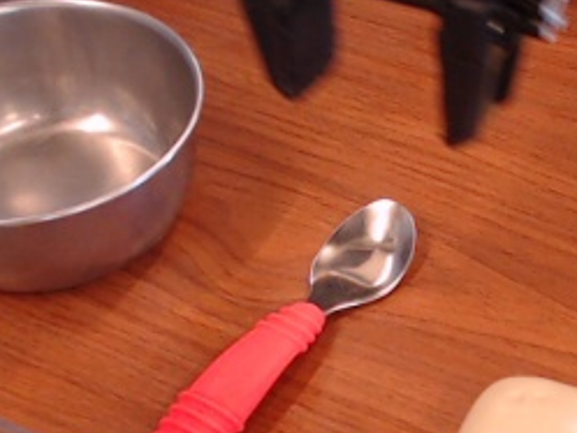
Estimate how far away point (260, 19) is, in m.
0.387
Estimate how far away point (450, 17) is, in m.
0.353
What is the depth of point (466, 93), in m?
0.368
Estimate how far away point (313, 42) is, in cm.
40.4
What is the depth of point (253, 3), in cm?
38.4
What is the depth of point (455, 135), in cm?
38.1
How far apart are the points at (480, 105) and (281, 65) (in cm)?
6.4
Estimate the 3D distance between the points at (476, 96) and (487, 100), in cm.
0.4
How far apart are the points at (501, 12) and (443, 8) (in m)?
0.015
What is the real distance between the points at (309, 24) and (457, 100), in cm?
5.6
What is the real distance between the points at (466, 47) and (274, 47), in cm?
6.5
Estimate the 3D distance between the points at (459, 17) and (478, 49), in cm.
1.0
